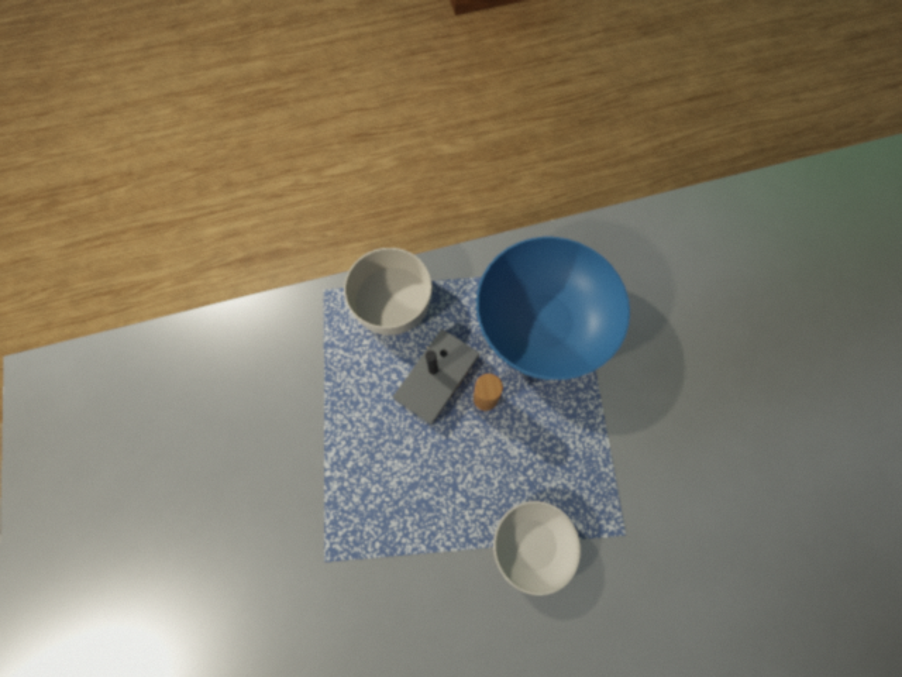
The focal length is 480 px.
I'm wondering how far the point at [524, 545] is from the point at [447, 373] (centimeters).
about 23.0 cm
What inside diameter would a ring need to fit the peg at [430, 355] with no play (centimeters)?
about 1.3 cm
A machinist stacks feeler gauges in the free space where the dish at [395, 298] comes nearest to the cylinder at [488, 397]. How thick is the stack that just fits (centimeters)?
about 11.7 cm
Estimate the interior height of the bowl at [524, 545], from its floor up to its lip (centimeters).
about 2.2 cm
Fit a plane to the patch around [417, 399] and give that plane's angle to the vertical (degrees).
about 90 deg
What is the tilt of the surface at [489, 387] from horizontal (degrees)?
about 0 deg
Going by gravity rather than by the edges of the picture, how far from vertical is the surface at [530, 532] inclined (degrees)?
about 90 deg
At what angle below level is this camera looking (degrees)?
about 72 deg
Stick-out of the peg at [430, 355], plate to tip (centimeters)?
about 6.9 cm
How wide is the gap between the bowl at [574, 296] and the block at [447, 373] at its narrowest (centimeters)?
about 2.2 cm
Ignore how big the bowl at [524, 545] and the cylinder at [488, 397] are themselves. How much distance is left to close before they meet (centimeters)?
about 12.0 cm
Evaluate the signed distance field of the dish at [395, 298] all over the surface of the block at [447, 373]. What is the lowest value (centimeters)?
about 3.0 cm
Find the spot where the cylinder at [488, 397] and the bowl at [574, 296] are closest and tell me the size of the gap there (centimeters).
about 2.3 cm
